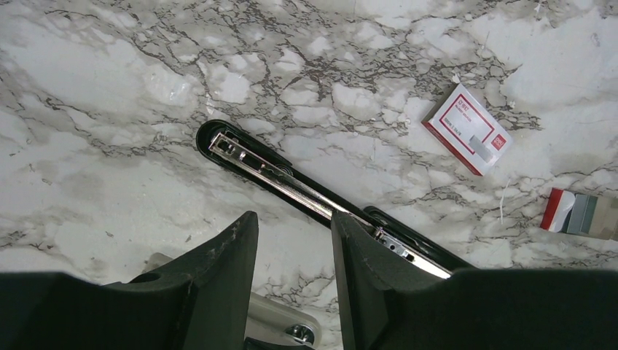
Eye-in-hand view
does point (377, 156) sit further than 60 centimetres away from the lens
No

